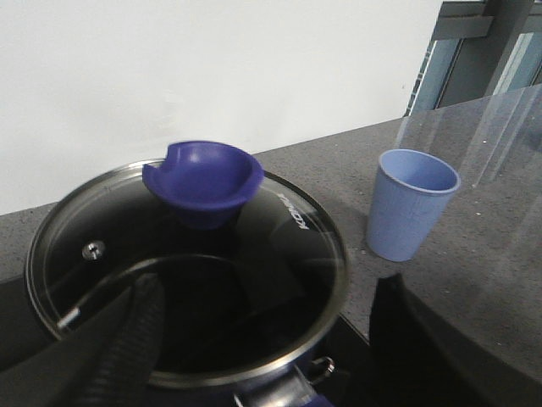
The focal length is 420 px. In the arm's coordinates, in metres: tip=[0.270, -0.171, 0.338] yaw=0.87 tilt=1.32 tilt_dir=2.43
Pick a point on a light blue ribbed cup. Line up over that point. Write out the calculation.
Light blue ribbed cup: pixel (394, 218)
Where the gripper would land: below the image
Gap right in the image ≈ 0.147 m
Gap up in the image ≈ 0.259 m
Image right, in the arm's axes = (cos(yaw), sin(yaw)) = (cos(0.87), sin(0.87)) = (0.645, 0.764)
Image up, in the arm's axes = (-sin(yaw), cos(yaw)) = (-0.764, 0.645)
Move = gap right × image right + gap up × image up = 0.147 × (0.645, 0.764) + 0.259 × (-0.764, 0.645) = (-0.103, 0.279) m
Goal = tip + move = (0.270, -0.171) + (-0.103, 0.279) = (0.167, 0.108) m
Length of the move = √((-0.103)² + 0.279²) = 0.297 m
Lined up already (within 0.02 m)? 0.297 ≥ 0.02, so no
